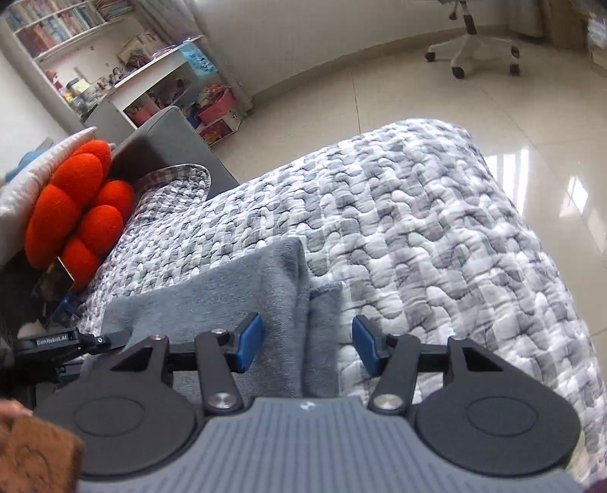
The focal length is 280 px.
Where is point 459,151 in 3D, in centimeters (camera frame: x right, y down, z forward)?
(15.7, -10.2, 24.3)

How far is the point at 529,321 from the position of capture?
0.417 feet

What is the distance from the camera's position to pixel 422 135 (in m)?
0.272

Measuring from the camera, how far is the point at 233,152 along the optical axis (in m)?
1.598

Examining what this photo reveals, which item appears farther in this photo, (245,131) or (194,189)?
(245,131)

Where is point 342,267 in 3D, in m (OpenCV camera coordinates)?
(0.029, 0.013, 0.217)

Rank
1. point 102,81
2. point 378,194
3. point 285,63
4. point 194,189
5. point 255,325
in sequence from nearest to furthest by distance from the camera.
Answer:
point 255,325 < point 378,194 < point 194,189 < point 102,81 < point 285,63

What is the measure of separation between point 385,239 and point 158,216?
526 millimetres

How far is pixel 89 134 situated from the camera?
58.2cm

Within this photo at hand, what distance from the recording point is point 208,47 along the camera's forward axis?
4.812 feet

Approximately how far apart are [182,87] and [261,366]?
2.042 meters

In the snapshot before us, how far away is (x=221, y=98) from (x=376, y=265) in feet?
6.192

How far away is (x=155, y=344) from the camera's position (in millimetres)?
81

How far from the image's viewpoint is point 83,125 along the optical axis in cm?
95.9

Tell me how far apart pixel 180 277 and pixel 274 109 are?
172.5 centimetres

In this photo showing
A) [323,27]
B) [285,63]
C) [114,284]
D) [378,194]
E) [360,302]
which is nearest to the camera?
[360,302]

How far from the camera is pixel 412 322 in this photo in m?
0.166

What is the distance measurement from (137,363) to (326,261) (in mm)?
174

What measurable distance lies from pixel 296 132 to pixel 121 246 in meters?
1.099

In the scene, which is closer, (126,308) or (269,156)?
(126,308)

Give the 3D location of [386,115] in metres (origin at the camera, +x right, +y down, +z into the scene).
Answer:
(0.356, -0.592, 1.089)

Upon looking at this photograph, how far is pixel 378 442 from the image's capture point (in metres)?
0.043

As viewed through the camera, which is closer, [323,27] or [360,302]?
[360,302]
